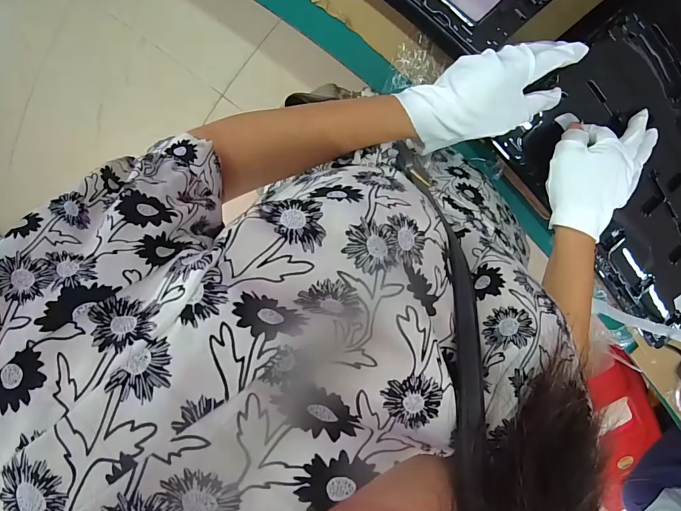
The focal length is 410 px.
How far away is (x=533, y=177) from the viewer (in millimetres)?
376

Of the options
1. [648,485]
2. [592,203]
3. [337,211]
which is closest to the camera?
[337,211]

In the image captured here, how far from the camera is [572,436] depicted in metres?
0.15

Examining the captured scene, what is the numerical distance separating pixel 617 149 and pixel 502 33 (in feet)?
0.47

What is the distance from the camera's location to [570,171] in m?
0.30

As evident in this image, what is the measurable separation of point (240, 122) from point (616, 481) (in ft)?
5.02

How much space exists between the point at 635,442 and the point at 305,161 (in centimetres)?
158.5

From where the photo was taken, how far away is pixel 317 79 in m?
1.20

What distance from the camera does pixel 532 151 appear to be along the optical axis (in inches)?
14.69

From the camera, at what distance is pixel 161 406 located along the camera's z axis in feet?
0.34

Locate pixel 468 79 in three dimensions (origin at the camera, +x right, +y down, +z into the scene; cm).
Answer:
(9.6, -14.2, 29.3)

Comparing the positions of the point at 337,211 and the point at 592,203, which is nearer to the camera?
the point at 337,211

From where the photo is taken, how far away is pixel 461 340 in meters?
0.18

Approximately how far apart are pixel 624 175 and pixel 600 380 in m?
1.49

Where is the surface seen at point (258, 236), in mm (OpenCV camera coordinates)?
(-30, -7, 149)

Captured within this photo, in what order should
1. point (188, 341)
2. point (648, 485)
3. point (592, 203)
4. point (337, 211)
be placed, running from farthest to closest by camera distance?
point (648, 485) → point (592, 203) → point (337, 211) → point (188, 341)

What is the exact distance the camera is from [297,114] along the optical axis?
30.2 centimetres

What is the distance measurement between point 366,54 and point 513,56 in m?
0.19

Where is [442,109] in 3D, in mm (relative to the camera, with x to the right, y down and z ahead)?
(77, -116, 304)

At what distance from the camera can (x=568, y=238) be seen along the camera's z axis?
0.31m

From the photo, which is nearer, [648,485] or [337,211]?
[337,211]

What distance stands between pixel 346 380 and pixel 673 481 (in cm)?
145.7
